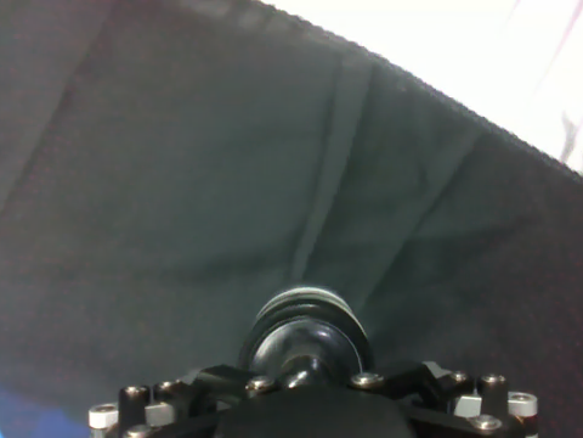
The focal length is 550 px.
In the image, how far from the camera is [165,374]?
14.30 inches

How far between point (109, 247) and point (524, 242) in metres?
0.272

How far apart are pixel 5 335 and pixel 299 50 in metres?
0.264

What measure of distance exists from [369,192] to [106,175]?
0.172m

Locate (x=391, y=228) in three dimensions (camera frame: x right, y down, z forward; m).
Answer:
(0.066, 0.006, 0.359)

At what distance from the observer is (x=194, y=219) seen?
36.3 cm

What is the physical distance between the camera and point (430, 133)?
1.175 feet

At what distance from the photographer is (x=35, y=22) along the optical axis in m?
0.366

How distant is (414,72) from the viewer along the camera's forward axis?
360mm

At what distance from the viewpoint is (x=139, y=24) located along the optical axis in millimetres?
364

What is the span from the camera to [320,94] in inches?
14.19

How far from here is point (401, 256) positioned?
1.177 feet

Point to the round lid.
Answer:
(309, 329)

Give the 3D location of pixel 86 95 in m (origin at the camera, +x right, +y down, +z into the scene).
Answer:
(-0.132, -0.080, 0.365)

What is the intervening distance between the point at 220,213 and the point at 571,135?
0.240 metres
